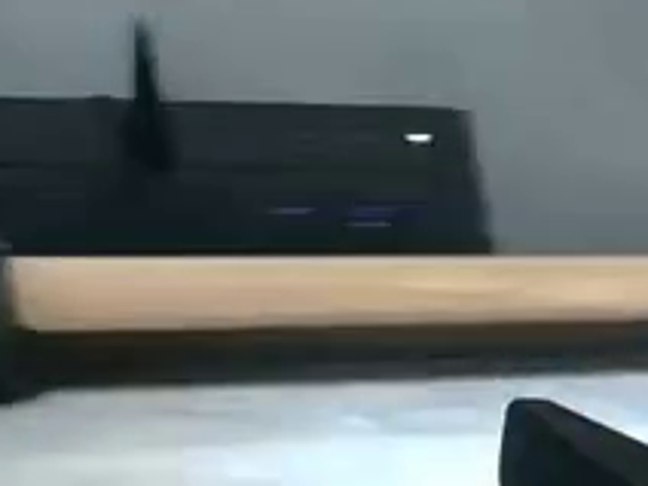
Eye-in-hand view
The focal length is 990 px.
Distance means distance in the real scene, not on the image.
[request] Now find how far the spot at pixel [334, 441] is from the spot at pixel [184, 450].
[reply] 54 millimetres
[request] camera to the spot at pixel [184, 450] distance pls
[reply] 339 millimetres
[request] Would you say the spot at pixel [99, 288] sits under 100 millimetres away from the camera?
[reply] no
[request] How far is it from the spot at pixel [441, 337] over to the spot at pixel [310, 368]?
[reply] 49 millimetres
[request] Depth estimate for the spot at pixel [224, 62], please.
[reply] 1230 millimetres
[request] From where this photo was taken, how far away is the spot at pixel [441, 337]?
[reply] 367 millimetres
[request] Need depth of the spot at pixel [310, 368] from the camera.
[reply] 356 millimetres
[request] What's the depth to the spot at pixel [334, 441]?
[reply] 357 millimetres
